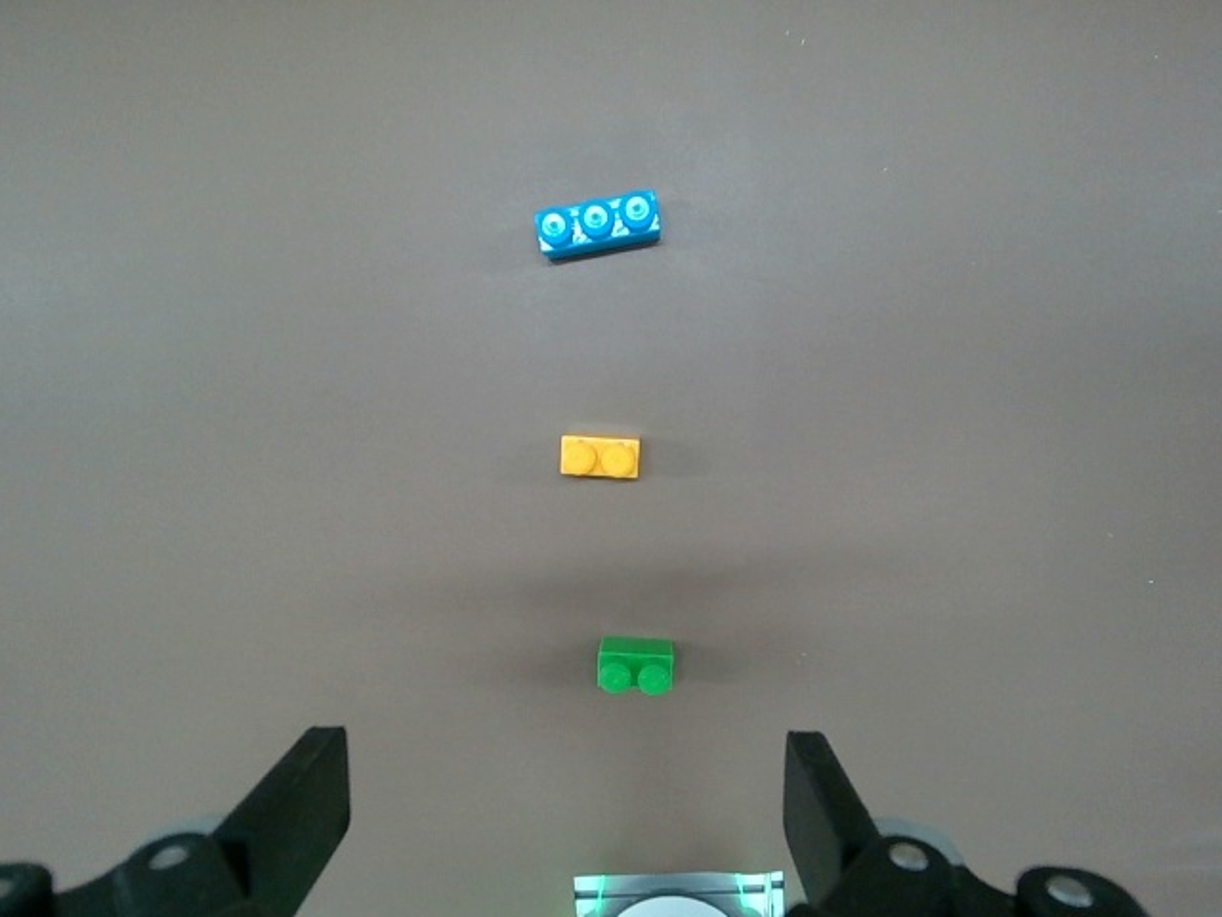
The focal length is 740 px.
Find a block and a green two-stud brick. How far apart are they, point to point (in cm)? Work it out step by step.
Block: at (625, 220), depth ≈ 56.7 cm
Green two-stud brick: at (631, 660), depth ≈ 61.8 cm
Offset across the image ≈ 35.0 cm
Depth offset = 61.8 - 56.7 = 5.1 cm
Straight-line distance = √(offset across the image² + depth offset²) = √(35.0² + 5.1²) = 35.4 cm
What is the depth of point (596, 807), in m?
0.681
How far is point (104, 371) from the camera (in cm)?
63.6
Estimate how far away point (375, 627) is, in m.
0.662
